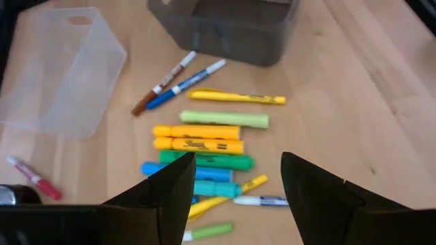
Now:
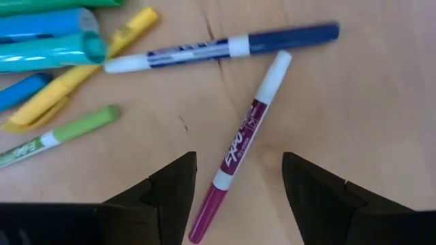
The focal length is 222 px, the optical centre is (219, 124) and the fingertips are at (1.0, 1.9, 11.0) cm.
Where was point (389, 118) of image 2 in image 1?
out of view
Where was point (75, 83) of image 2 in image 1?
[212, 204]
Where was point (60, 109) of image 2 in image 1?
[197, 218]
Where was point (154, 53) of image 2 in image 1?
[264, 198]
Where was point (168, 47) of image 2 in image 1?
[271, 196]
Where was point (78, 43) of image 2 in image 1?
[230, 187]
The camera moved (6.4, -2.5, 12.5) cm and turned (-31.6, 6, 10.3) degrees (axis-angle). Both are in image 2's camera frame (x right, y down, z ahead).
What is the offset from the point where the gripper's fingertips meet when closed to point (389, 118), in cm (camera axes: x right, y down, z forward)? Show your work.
In image 1: out of view, so can't triangulate
Depth ≈ 12.5 cm
Right of the camera = (x − centre x) × depth ÷ focal length = (389 − 219) × 12.5 ÷ 222 = 9.6 cm
Down from the camera = (y − centre y) × depth ÷ focal length = (118 − 124) × 12.5 ÷ 222 = -0.3 cm
From the fingertips = (right, down, depth) − fingertips = (9.6, -0.3, 12.5) − (1.0, 1.9, 11.0) = (8.6, -2.2, 1.5) cm
Would closing now pinch that exact spot? no
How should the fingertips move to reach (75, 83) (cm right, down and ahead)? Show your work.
In image 1: (212, 204)
Lens distortion: small
With the camera's turn undone = (212, 204) rotated by (31.6, -6, -10.3) degrees = (192, 80)
Disparity in x = 192 − 75 = 117 px
Pixels from centre = 192 − 219 = -27 px
Depth = (focal length × move right − pixels from centre × move ahead) ÷ disparity = (222 × 6.4 − (-27) × 12.5) ÷ 117 = (1420.8 − (-337.5)) ÷ 117 = 1758.3 ÷ 117 = 15.0 cm
Right of the camera ≈ -9.9 cm
Down from the camera ≈ -2.8 cm
From the fingertips = (right, down, depth) − fingertips = (-9.9, -2.8, 15.0) − (1.0, 1.9, 11.0) = (-10.9, -4.7, 4.0) cm
Would closing now pinch that exact spot? no
